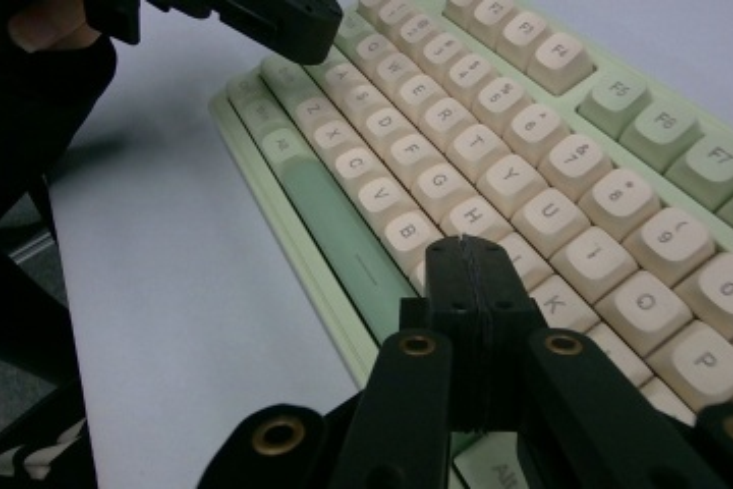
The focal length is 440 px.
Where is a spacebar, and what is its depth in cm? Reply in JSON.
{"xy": [377, 286], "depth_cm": 13.8}
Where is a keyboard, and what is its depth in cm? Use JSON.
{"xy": [469, 125], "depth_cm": 16.0}
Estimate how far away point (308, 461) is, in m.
0.050
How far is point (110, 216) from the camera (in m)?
0.216
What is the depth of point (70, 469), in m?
0.255
